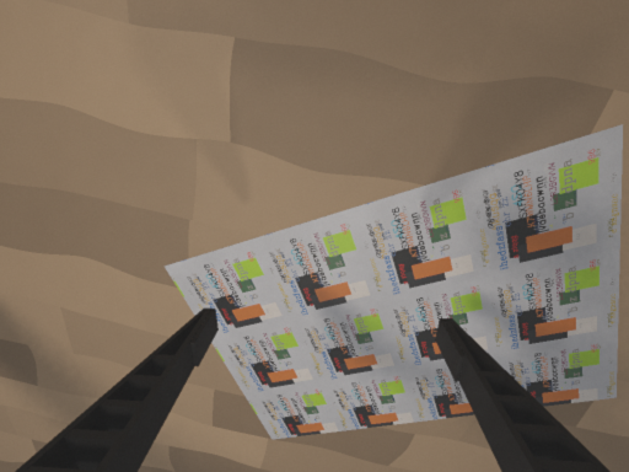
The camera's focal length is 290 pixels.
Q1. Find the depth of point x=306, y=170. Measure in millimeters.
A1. 178 mm.

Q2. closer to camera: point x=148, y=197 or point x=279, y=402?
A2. Point x=148, y=197.

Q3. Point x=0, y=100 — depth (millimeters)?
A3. 182 mm.

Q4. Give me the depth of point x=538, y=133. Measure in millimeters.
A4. 156 mm.

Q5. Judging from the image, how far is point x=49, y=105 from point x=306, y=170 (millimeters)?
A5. 166 mm.

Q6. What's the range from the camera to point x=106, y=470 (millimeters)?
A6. 67 mm.

